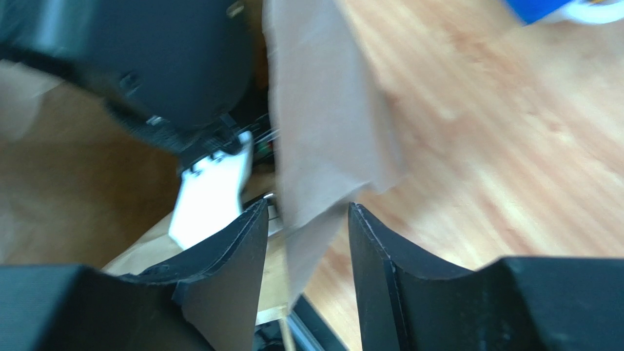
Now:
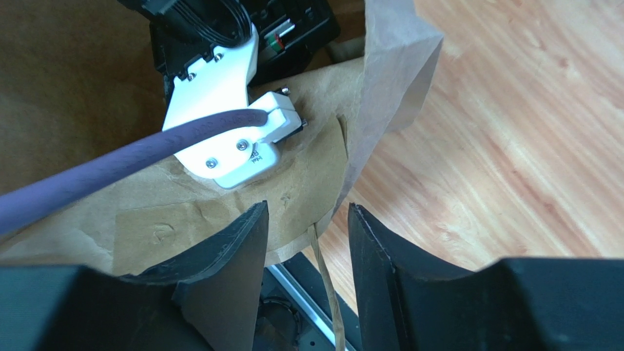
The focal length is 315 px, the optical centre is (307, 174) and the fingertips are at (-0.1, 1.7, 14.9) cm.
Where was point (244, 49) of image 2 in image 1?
[239, 156]
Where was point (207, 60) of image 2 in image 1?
[210, 159]
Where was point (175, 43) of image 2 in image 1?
[186, 144]
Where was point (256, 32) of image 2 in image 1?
[250, 140]
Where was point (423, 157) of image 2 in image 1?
[418, 212]
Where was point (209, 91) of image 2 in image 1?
[208, 193]
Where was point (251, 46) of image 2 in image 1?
[244, 154]
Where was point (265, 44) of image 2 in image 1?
[257, 149]
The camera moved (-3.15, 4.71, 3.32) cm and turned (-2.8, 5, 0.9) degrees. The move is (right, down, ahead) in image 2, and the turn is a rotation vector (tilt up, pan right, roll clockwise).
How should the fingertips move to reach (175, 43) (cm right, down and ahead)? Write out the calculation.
In image 1: (186, 144)
Lens distortion: small
Without the rotation = (186, 144) rotated by (2.8, -5, -0.9) degrees = (152, 129)
Shift in y = 129 - 43 = 86 px
Pixels from centre = 129 - 174 = -45 px
Depth = (focal length * move down - pixels from centre * move ahead) / shift = (315 * 4.71 - (-45) * 3.32) / 86 = (1483.65 - (-149.4)) / 86 = 1633.05 / 86 = 19.0 cm
Right of the camera ~ -8.1 cm
Down from the camera ~ -8.0 cm
From the fingertips = (right, down, depth) - fingertips = (-8.1, -8.0, 19.0) - (-0.1, 1.7, 14.9) = (-8.0, -9.7, 4.1) cm
Is that point where the fingertips would close? no
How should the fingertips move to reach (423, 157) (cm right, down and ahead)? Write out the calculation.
In image 1: (418, 212)
Lens distortion: small
Without the rotation = (418, 212) rotated by (2.8, -5, -0.9) degrees = (388, 194)
Shift in y = 194 - 157 = 37 px
Pixels from centre = 194 - 174 = 20 px
Depth = (focal length * move down - pixels from centre * move ahead) / shift = (315 * 4.71 - 20 * 3.32) / 37 = (1483.65 - 66.4) / 37 = 1417.25 / 37 = 38.3 cm
Right of the camera = (x - centre x) * depth / focal length = (423 - 307) * 38.3 / 315 = 14.1 cm
Down from the camera = (y - centre y) * depth / focal length = (157 - 174) * 38.3 / 315 = -2.1 cm
From the fingertips = (right, down, depth) - fingertips = (14.1, -2.1, 38.3) - (-0.1, 1.7, 14.9) = (14.2, -3.8, 23.4) cm
Is that point where the fingertips would close? no
